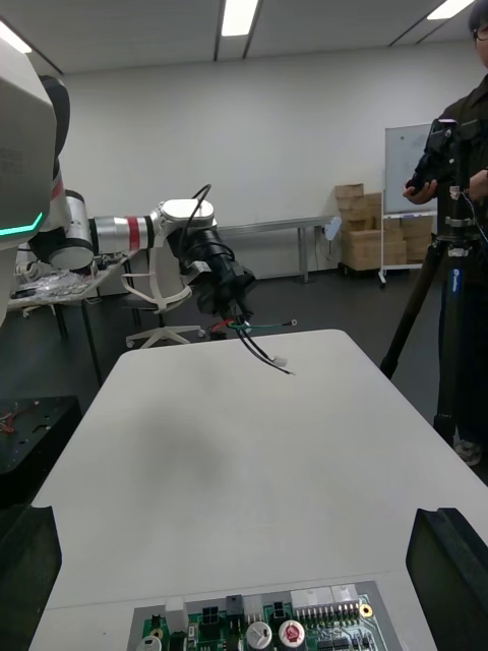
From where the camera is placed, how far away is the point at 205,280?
74.1 cm

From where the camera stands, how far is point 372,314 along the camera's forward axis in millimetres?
3748

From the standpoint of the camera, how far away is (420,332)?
3335 mm

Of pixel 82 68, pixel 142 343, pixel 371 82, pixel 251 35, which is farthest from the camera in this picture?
pixel 371 82

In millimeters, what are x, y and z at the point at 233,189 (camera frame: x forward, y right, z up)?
(4880, -61, 1674)

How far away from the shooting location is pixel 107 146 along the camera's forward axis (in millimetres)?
4678

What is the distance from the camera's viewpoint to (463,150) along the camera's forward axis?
3.105 feet

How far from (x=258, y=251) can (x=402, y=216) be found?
5.703ft

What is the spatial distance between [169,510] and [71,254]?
0.44 meters

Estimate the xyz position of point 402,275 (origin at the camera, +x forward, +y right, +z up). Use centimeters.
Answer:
(500.1, 205.5, 64.7)

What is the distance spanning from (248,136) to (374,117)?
1.54 meters

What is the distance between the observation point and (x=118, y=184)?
4793mm

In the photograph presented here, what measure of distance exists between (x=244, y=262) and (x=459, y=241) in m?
4.23

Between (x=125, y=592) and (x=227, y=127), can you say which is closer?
(x=125, y=592)

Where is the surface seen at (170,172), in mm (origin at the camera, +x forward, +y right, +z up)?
(4791, -818, 1855)

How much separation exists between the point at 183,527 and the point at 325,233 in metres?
4.82

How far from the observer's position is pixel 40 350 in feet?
11.77

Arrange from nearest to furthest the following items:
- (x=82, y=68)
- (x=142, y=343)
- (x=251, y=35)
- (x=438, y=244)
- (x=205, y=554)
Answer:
(x=205, y=554) → (x=438, y=244) → (x=142, y=343) → (x=251, y=35) → (x=82, y=68)

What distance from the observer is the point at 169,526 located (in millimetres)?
577

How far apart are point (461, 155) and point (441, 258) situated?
10.91 inches

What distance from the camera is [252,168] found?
483.2 centimetres

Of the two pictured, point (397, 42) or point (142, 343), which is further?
point (397, 42)

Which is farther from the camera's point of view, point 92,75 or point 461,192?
point 92,75
